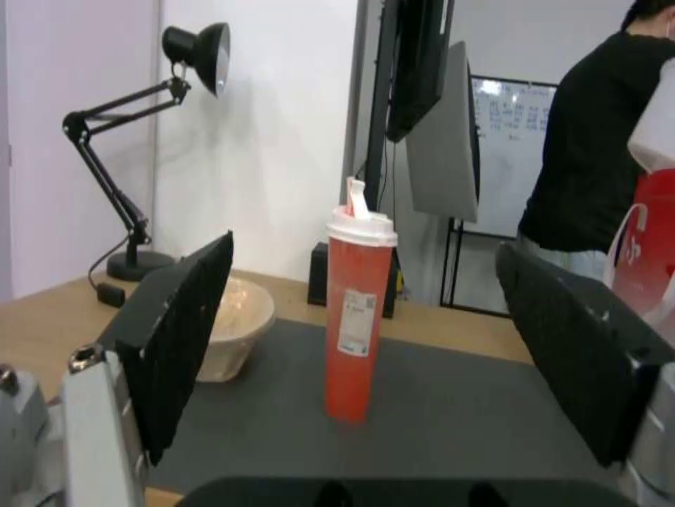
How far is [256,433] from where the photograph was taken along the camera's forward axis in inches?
15.00

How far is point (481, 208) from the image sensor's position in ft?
9.224

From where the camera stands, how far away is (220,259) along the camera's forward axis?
0.118 metres

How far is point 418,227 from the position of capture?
3076mm

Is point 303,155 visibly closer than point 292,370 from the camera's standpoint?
No

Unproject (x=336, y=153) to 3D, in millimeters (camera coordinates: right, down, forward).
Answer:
(5, -201, 920)

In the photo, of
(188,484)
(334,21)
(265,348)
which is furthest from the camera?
(334,21)

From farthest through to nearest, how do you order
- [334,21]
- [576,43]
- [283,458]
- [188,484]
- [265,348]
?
[576,43]
[334,21]
[265,348]
[283,458]
[188,484]

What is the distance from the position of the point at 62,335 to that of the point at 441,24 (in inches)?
35.89

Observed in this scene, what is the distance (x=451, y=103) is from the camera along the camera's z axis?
70.15 inches

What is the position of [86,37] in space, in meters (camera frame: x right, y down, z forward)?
(-0.667, -0.434, 0.910)

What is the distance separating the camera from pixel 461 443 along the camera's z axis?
41.1cm

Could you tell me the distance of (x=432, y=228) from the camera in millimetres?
3069

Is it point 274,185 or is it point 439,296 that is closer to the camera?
point 274,185

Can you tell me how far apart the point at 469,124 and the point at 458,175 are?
0.705 feet

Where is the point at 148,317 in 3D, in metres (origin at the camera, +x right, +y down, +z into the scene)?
(-0.046, 0.012, 0.084)

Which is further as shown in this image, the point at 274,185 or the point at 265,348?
the point at 274,185

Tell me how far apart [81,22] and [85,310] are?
2.173ft

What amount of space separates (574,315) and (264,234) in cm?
90.6

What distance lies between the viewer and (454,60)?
1661 millimetres

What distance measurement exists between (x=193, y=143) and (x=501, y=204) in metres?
2.550

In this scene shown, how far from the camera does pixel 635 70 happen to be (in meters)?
1.120

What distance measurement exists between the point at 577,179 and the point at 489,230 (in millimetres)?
1624
